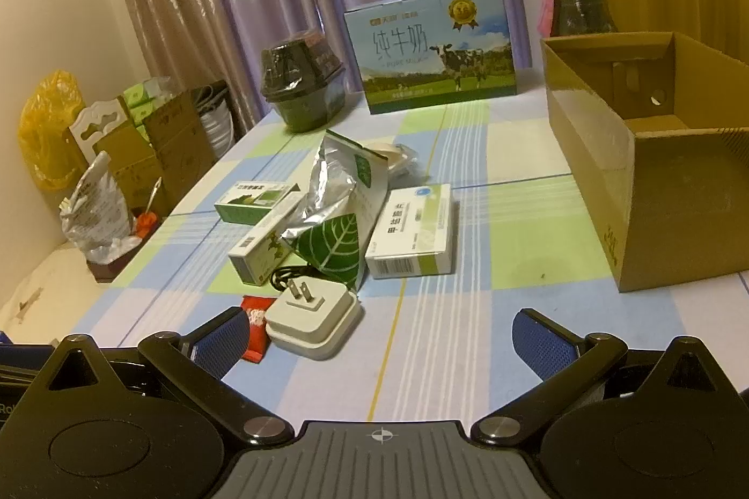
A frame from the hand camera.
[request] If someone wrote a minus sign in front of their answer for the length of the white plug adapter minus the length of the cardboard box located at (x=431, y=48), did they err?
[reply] No.
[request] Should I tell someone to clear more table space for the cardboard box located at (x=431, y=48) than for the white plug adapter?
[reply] Yes.
